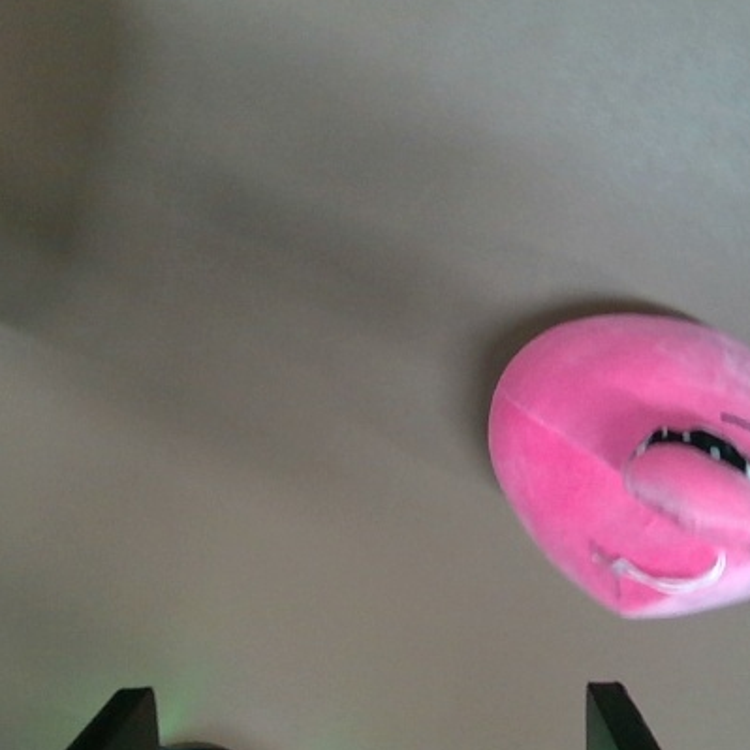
Which way is the hot-pink plush toy from the gripper, left or right? right
Report the distance the hot-pink plush toy lies ahead of the fingertips along the gripper's heading. Report lengths in mm. Number only. 127
State the up/down offset of the hot-pink plush toy from the gripper's pointing line in the gripper's own frame. Report lengths in mm. up: 37
